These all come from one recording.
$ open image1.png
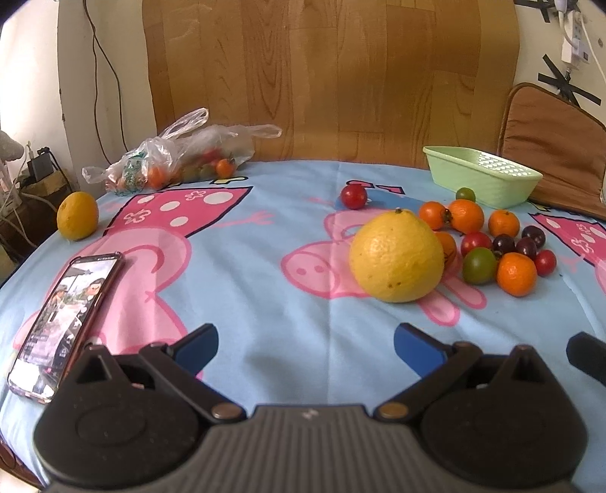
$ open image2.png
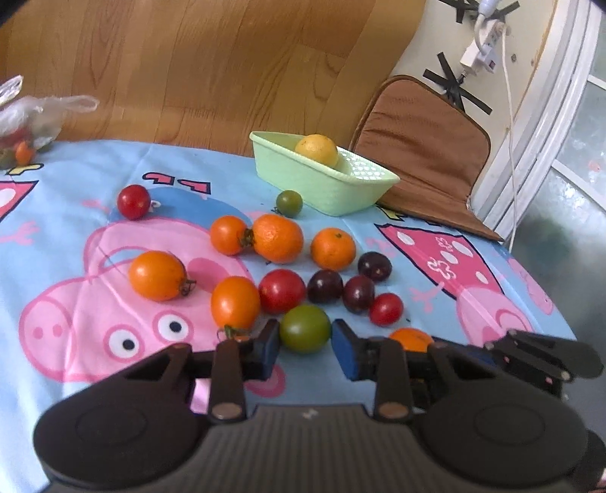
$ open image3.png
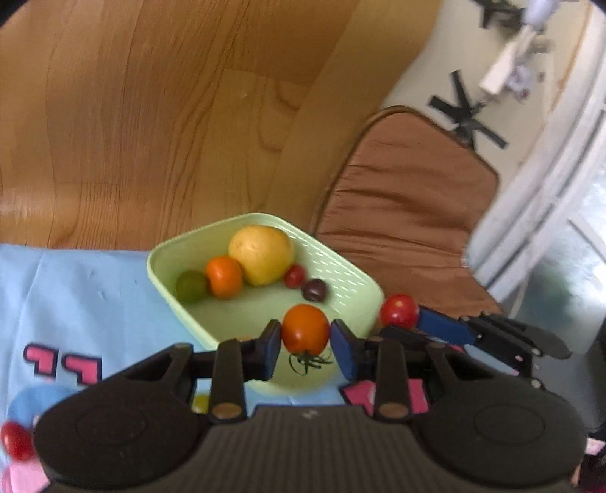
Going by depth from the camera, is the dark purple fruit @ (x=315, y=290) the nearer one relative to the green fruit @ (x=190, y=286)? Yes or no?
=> no
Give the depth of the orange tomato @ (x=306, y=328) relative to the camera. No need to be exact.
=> It's roughly 143 mm from the lens.
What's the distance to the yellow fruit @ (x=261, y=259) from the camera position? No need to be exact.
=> I'd estimate 259 mm.
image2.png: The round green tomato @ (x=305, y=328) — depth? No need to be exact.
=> Somewhere near 141 mm.
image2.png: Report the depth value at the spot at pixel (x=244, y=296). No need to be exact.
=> It's roughly 152 mm from the lens.
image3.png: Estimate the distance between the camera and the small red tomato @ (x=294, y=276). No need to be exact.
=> Roughly 298 mm.
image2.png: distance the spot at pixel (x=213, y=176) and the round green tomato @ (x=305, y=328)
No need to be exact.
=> Roughly 242 mm in a straight line.
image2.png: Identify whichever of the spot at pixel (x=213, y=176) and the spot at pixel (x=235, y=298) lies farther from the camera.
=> The spot at pixel (x=213, y=176), I'd say.
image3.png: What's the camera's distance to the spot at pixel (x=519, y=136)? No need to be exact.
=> It's roughly 398 mm from the lens.
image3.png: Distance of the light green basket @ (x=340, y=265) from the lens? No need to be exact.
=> Looks like 300 mm.
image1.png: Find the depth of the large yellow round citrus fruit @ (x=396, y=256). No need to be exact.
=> About 164 mm from the camera.
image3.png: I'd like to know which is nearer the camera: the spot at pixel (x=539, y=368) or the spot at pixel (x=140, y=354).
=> I'd say the spot at pixel (x=539, y=368).
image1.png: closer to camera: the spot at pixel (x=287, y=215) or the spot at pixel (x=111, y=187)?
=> It looks like the spot at pixel (x=287, y=215) is nearer.
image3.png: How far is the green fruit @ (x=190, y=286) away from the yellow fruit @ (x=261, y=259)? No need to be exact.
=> roughly 69 mm
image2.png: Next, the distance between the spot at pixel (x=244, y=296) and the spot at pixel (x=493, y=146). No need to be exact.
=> 745 mm
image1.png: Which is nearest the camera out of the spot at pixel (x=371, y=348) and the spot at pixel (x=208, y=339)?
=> The spot at pixel (x=208, y=339), by the look of it.
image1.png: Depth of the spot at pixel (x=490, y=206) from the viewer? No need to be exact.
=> The camera is 329 mm from the spot at pixel (x=490, y=206).
